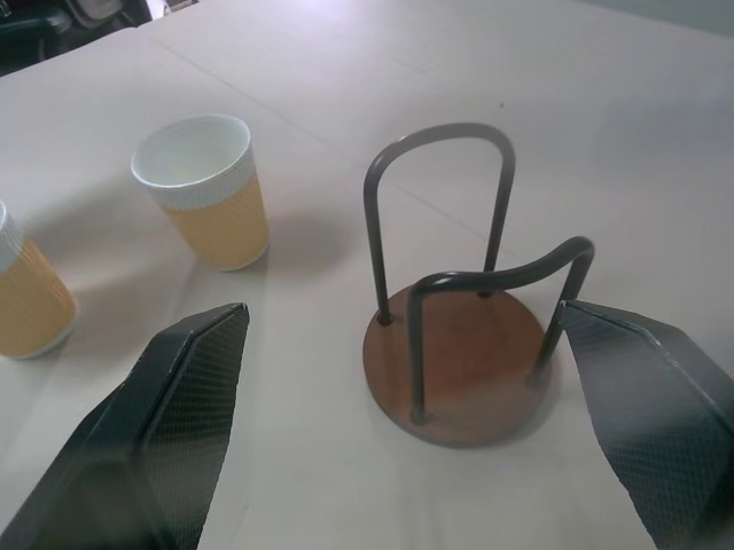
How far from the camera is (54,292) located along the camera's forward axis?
0.930 feet

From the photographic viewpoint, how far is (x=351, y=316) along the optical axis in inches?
11.43

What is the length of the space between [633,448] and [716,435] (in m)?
0.017

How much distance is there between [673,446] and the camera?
0.067m

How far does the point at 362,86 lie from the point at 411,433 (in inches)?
14.57

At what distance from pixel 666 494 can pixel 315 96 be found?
468mm

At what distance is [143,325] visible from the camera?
30.4cm

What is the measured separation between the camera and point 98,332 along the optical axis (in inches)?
11.98

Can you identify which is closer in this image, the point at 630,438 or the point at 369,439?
the point at 630,438

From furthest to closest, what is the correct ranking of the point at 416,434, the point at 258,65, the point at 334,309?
the point at 258,65, the point at 334,309, the point at 416,434

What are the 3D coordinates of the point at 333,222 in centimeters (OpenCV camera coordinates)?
(-2.1, -4.0, 34.7)

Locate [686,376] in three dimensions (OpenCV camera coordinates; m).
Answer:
(0.048, 0.015, 0.066)

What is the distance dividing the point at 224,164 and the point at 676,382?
290 mm

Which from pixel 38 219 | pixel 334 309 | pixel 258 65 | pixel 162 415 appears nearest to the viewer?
pixel 162 415

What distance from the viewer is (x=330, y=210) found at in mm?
355

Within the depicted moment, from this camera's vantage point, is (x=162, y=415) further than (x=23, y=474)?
No

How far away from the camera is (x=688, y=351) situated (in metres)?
0.071

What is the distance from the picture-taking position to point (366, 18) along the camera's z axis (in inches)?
23.04

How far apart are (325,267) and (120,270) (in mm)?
155

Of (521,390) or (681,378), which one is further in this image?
(521,390)

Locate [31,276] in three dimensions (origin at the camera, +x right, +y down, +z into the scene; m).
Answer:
(-0.196, 0.001, 0.266)

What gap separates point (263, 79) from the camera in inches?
19.89
